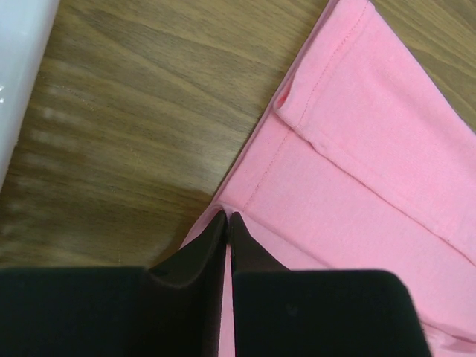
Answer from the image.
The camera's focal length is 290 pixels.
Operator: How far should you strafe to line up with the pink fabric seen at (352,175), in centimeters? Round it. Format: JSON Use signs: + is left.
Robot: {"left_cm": -8}
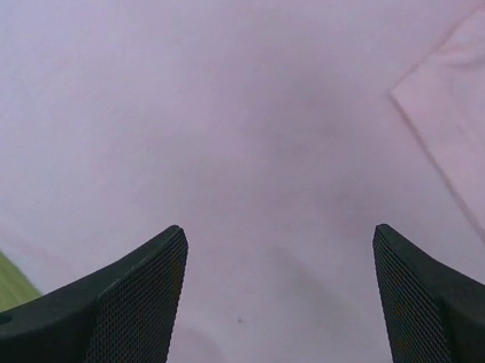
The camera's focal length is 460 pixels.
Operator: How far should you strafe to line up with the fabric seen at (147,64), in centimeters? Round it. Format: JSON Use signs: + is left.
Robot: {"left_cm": 7}
